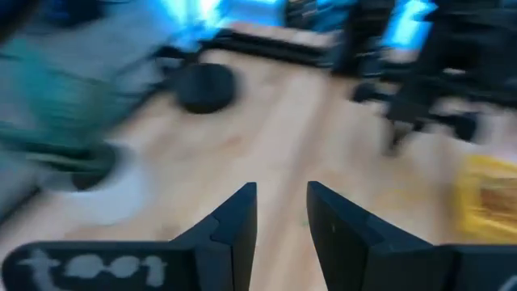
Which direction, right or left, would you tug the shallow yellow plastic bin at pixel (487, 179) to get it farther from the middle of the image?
right
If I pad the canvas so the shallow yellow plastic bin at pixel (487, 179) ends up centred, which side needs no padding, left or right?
left
